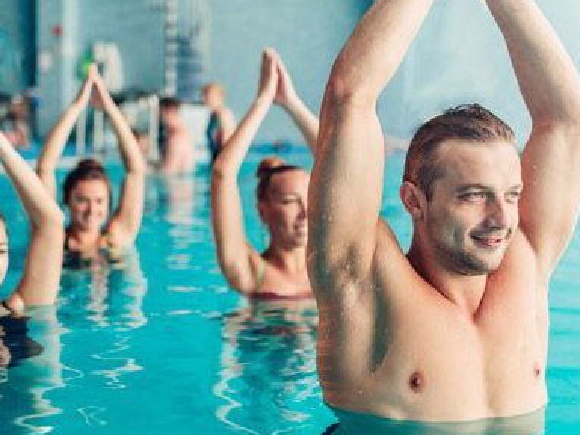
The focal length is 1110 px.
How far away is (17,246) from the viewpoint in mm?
6474

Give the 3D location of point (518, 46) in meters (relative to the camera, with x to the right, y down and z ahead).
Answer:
(0.43, -0.33, 2.12)

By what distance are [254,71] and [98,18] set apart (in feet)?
8.37

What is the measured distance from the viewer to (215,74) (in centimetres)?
1722

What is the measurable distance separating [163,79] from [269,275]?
12.9 m

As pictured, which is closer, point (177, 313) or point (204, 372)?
point (204, 372)

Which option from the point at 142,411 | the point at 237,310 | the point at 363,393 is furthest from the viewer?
the point at 237,310

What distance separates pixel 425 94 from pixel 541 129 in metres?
14.4

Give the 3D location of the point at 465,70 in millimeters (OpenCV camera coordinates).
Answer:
(2616, -2193, 16607)

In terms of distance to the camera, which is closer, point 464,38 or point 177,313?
point 177,313

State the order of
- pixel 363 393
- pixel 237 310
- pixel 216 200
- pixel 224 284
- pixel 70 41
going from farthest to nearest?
pixel 70 41 → pixel 224 284 → pixel 237 310 → pixel 216 200 → pixel 363 393

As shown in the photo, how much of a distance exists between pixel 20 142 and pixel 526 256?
1145 cm

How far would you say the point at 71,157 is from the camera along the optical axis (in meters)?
13.5

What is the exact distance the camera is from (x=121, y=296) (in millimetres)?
4805

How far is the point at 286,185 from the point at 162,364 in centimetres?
79

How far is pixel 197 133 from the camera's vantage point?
14792mm

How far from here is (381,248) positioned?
2.05 m

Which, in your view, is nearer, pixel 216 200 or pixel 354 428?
pixel 354 428

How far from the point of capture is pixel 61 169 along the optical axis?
12623 mm

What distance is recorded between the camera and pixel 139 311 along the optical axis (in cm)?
450

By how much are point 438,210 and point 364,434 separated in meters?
0.53

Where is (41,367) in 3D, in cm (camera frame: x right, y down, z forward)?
(-78, 47, 344)

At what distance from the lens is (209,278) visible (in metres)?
5.40
